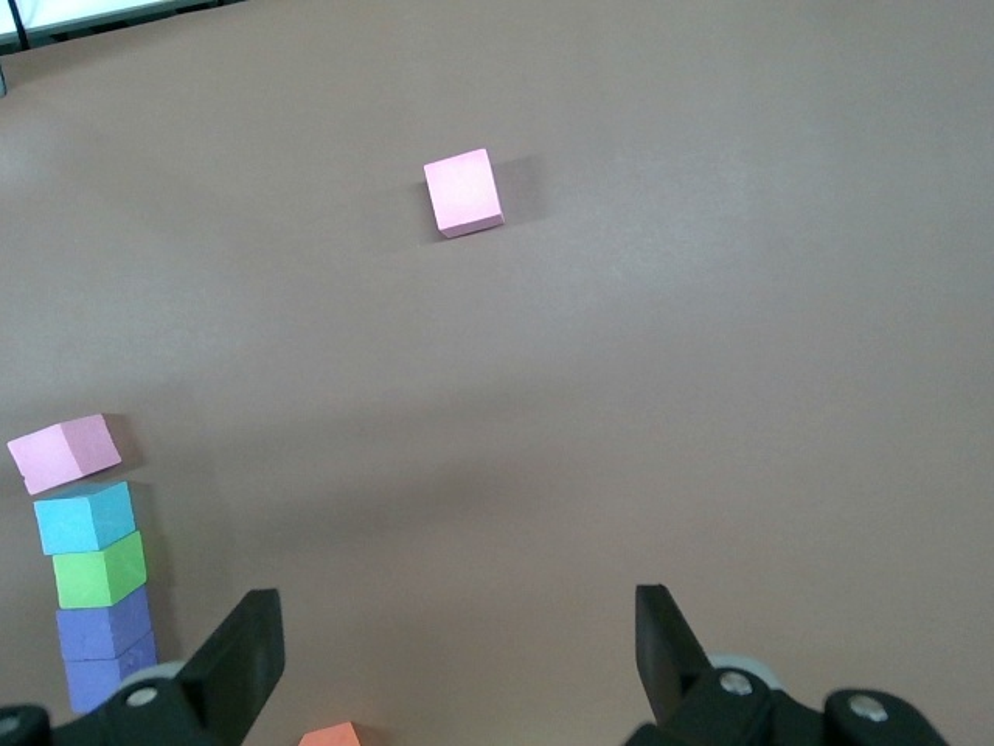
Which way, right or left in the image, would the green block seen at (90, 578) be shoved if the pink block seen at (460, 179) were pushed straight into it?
Left.

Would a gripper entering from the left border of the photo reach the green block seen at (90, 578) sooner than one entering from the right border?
Yes.

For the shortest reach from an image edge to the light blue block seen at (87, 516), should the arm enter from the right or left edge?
Left.

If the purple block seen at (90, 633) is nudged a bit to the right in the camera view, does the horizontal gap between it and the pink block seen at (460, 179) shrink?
Yes.

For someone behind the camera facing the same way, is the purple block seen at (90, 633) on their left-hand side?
Yes.

